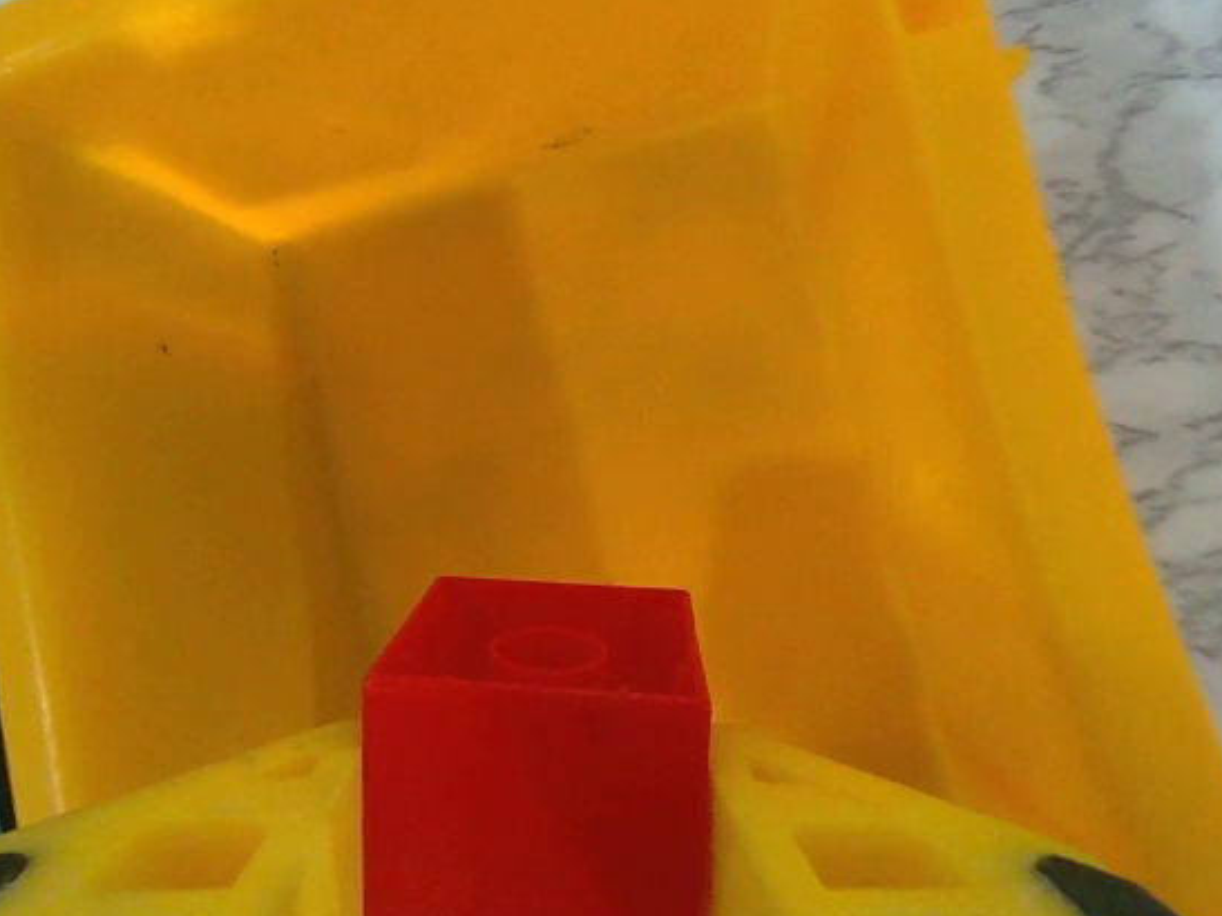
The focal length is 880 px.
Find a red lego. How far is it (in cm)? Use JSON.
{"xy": [537, 747], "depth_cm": 7.5}
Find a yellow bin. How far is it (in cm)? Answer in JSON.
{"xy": [387, 240], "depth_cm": 17.4}
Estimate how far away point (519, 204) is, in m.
0.169
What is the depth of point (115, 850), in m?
0.066
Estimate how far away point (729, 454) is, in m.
0.158
